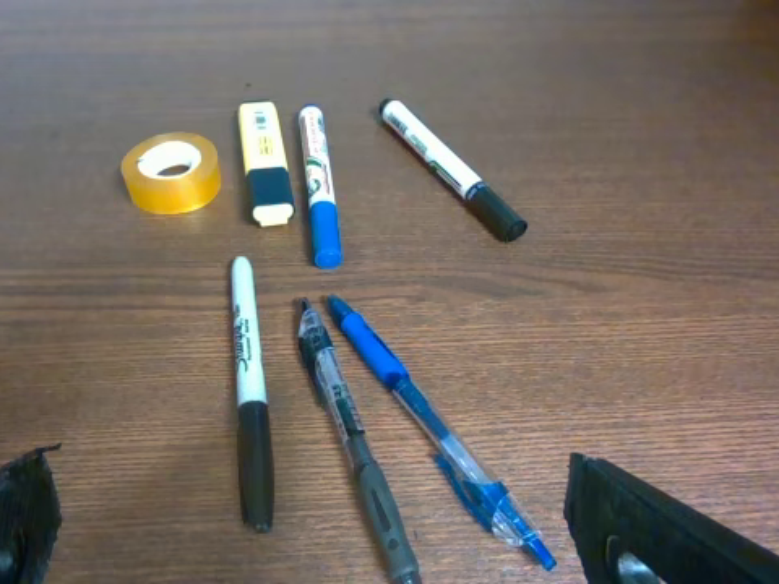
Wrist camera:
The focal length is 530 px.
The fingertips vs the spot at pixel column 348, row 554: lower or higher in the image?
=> higher
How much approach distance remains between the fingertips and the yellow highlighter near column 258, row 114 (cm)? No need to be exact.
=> 29 cm
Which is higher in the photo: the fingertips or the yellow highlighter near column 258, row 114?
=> the yellow highlighter near column 258, row 114
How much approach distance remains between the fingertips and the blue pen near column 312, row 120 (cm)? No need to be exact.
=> 28 cm
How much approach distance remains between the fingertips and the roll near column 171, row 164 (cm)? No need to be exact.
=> 24 cm
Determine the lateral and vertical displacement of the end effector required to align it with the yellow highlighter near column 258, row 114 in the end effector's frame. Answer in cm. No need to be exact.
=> 4 cm left, then 3 cm up
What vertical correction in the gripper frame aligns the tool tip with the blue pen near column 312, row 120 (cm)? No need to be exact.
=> 3 cm up
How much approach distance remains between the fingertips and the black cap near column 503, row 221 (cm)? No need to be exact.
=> 21 cm
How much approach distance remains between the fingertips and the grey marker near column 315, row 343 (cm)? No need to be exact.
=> 14 cm
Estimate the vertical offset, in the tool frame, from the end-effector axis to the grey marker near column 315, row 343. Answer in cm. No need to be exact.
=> 5 cm down
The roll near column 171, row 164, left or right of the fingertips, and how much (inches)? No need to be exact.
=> 3 in left
